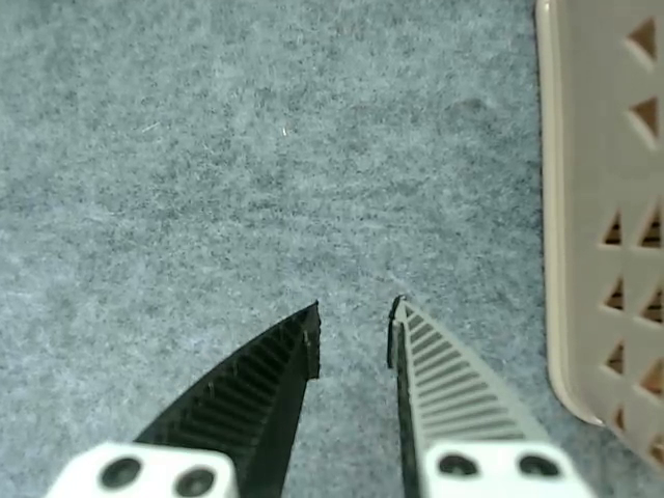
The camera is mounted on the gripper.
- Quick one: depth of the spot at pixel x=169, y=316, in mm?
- 155 mm
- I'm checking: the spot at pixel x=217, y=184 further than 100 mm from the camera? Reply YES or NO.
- YES
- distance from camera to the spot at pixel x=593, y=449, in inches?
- 6.0 in
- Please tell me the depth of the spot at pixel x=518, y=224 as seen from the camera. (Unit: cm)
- 15.2 cm
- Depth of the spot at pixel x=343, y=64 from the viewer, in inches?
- 6.1 in
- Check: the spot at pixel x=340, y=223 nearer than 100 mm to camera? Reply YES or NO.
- NO
